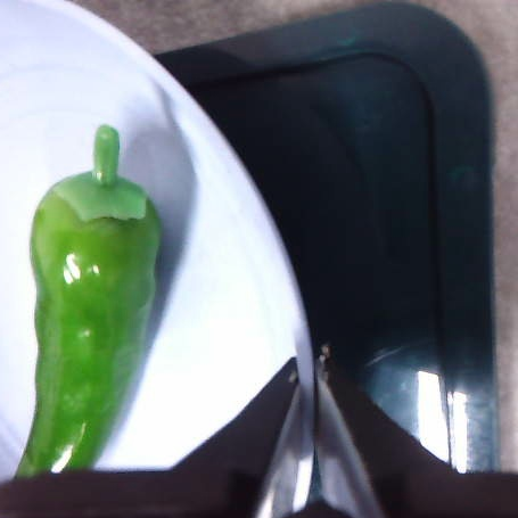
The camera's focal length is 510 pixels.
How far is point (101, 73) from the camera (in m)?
0.143
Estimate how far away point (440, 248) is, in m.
0.129
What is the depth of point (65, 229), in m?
0.136
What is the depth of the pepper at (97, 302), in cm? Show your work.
Physical size ~ 3.1 cm
Edges: (37, 299), (150, 306)
Apparent size = sqrt((150 - 37)**2 + (306 - 299)**2) = 113 px
Depth = focal length * physical size / apparent size = 510 * 3.1 / 113 = 14.0 cm
